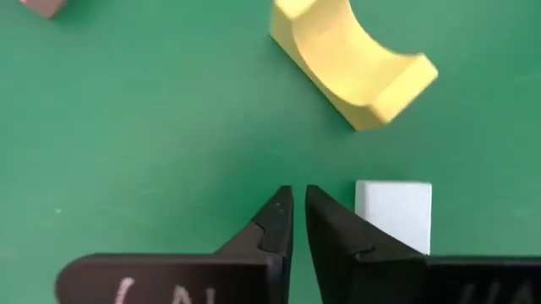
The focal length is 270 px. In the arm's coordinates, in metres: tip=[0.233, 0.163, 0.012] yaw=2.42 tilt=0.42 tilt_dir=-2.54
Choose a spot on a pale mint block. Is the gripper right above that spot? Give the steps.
Pale mint block: pixel (394, 215)
Going straight down, the gripper lands at: (290, 197)
Gap right in the image ≈ 0.039 m
Gap up in the image ≈ -0.006 m
Image right, in the arm's axes = (cos(yaw), sin(yaw)) = (cos(2.42), sin(2.42)) = (-0.751, 0.661)
Image up, in the arm's axes = (-sin(yaw), cos(yaw)) = (-0.661, -0.751)
Move = gap right × image right + gap up × image up = 0.039 × (-0.751, 0.661) + (-0.006) × (-0.661, -0.751) = (-0.025, 0.030) m
Target = tip + move = (0.233, 0.163) + (-0.025, 0.030) = (0.208, 0.193) m
Length of the move = √((-0.025)² + 0.030²) = 0.039 m
Lined up (within 0.02 m)? 0.039 ≥ 0.02, so no
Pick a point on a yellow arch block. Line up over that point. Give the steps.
Yellow arch block: pixel (355, 63)
Going straight down, the gripper lands at: (290, 197)
Gap right in the image ≈ 0.025 m
Gap up in the image ≈ 0.058 m
Image right, in the arm's axes = (cos(yaw), sin(yaw)) = (cos(2.42), sin(2.42)) = (-0.751, 0.661)
Image up, in the arm's axes = (-sin(yaw), cos(yaw)) = (-0.661, -0.751)
Move = gap right × image right + gap up × image up = 0.025 × (-0.751, 0.661) + 0.058 × (-0.661, -0.751) = (-0.057, -0.027) m
Target = tip + move = (0.233, 0.163) + (-0.057, -0.027) = (0.176, 0.136) m
Length of the move = √((-0.057)² + (-0.027)²) = 0.063 m
Lined up before moving (within 0.02 m)? 0.063 ≥ 0.02, so no
